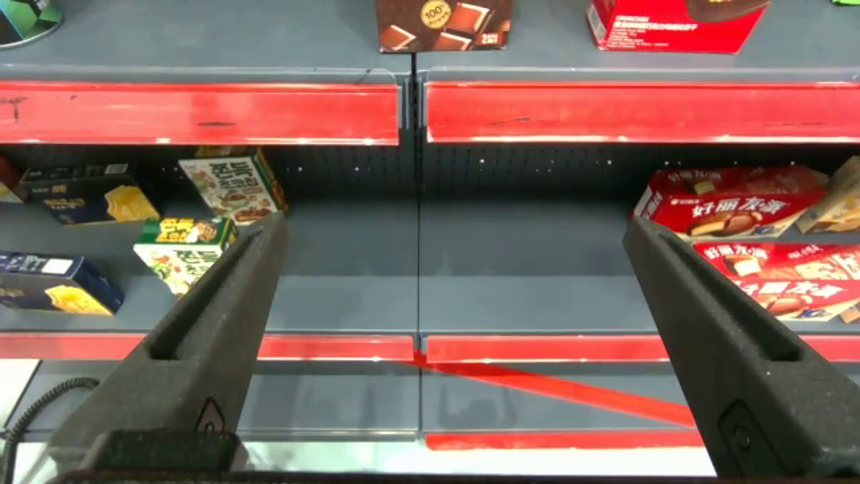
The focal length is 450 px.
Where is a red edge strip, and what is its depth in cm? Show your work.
Location: (100, 113)
Edge pixels: (199, 85), (199, 142)
Apparent span = 142 - 85 = 57 px
Real span ≈ 3.9 cm
Distance from the camera = focal length · real span / apparent span = 450 · 3.9 / 57 = 30.8 cm
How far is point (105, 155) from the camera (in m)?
0.714
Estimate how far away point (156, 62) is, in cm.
30.5
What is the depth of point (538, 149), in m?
0.735
